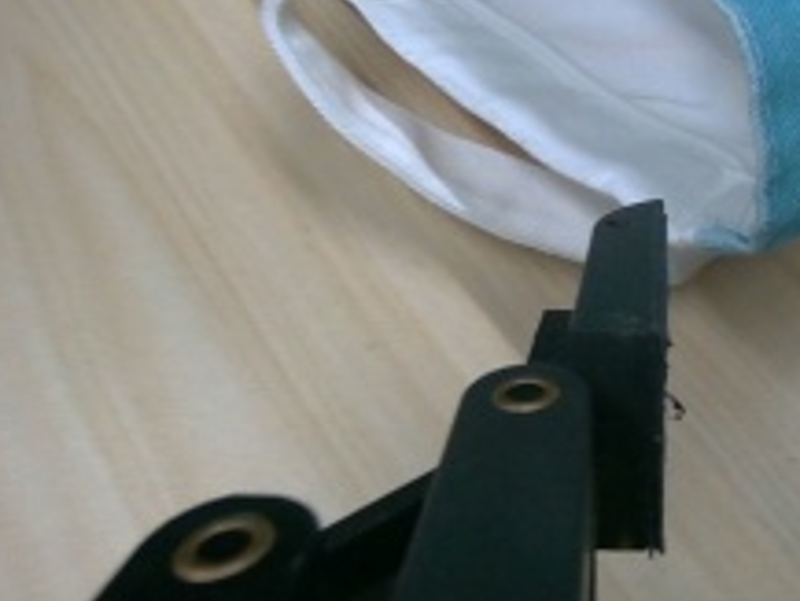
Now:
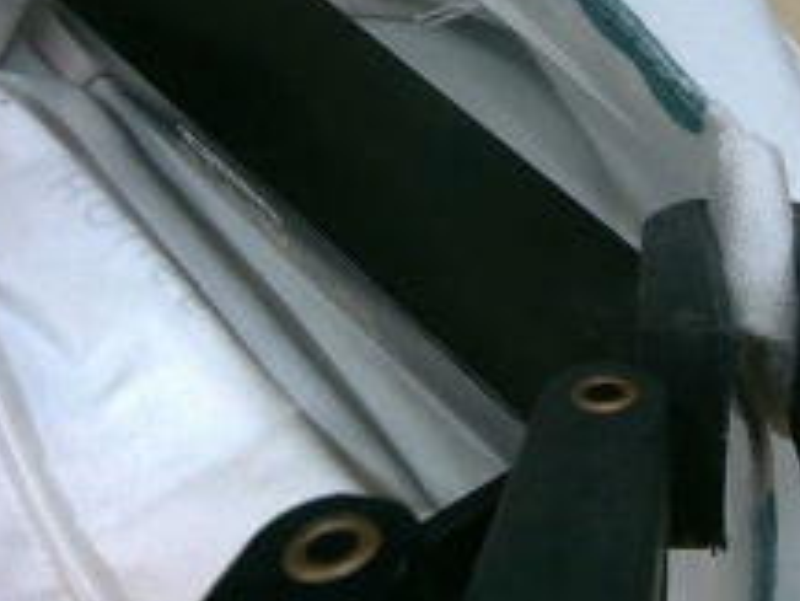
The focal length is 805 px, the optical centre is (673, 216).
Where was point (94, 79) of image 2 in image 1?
out of view
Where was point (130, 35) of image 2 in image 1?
out of view
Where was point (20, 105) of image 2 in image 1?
out of view
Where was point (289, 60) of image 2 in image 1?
out of view
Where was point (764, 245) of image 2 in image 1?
moved
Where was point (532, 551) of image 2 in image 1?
on the gripper
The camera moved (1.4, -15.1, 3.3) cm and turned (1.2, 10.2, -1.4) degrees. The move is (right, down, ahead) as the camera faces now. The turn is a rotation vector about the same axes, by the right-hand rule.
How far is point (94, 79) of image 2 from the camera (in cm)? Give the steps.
Same point in image 1: out of view, so can't triangulate
Estimated depth ≈ 24.8 cm
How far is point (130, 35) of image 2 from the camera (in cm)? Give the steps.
Same point in image 1: out of view, so can't triangulate
Estimated depth ≈ 19.8 cm
